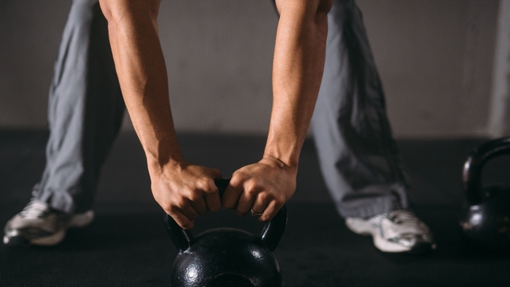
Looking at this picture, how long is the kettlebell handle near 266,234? Somewhere around 0.7ft.
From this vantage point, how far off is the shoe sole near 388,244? 5.4ft.
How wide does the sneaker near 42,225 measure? 0.3ft
